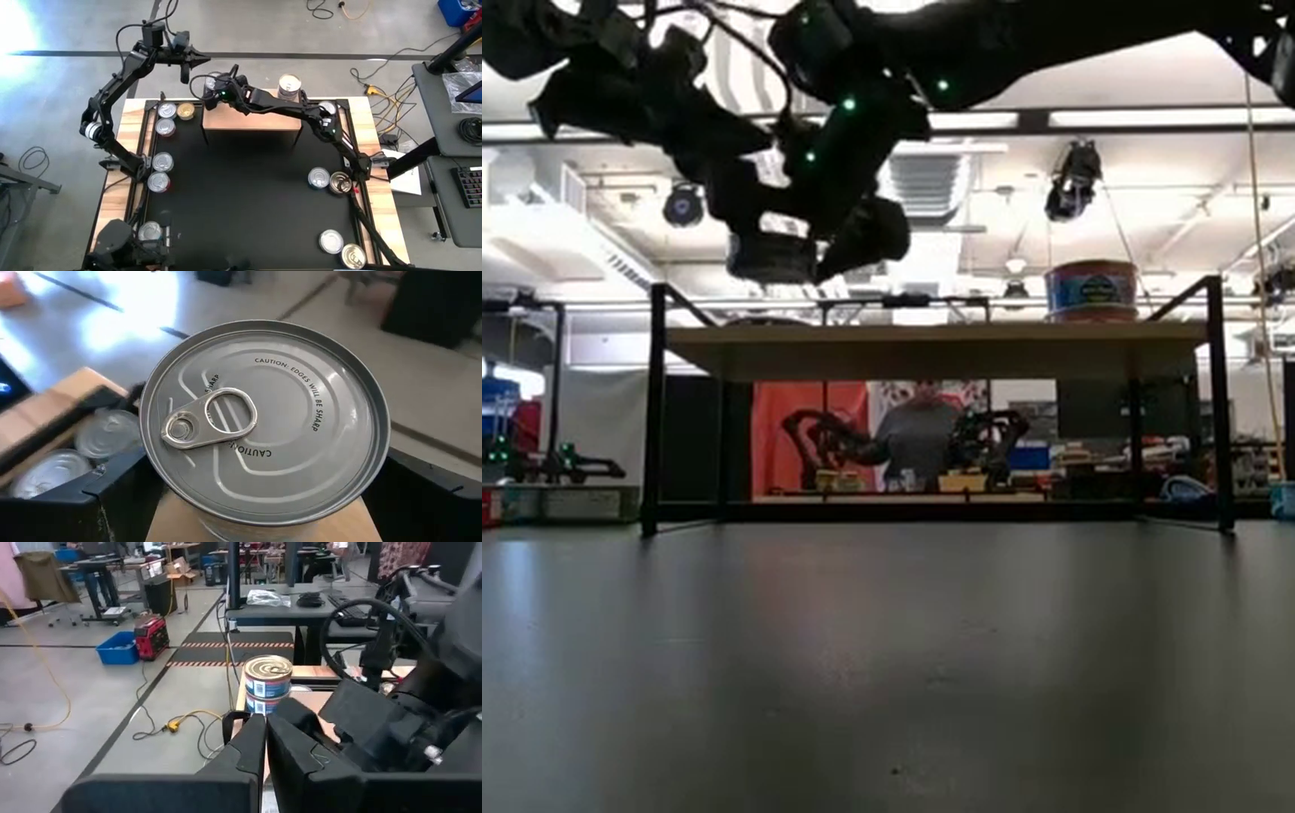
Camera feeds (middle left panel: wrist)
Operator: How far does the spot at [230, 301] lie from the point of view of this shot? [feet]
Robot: 9.0
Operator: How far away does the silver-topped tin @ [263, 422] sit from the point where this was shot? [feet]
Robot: 0.3
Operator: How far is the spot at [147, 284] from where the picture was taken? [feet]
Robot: 10.6
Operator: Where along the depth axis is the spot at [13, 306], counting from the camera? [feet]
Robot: 9.3
